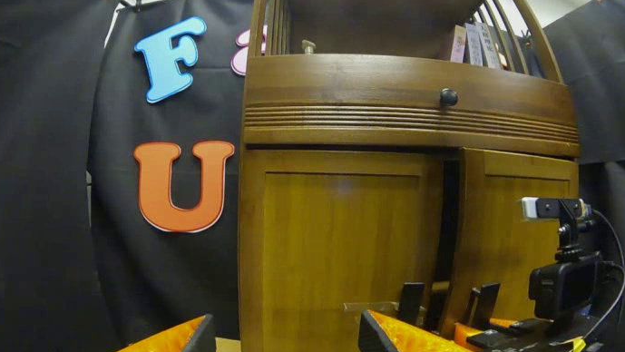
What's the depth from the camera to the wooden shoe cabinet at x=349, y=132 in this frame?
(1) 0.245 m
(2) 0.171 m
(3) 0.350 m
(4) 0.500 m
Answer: 3
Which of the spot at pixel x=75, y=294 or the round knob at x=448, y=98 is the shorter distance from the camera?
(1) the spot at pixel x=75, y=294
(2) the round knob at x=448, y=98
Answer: 2
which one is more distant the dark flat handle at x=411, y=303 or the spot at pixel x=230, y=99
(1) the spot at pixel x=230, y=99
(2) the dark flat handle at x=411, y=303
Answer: 1
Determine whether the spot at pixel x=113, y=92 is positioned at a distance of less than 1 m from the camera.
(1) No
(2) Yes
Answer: 2
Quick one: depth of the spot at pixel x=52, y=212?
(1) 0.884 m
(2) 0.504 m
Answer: 2
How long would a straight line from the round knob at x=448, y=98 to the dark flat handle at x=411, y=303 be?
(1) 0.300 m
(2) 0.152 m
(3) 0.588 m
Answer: 1
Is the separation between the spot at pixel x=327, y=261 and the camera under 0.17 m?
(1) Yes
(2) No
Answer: 2
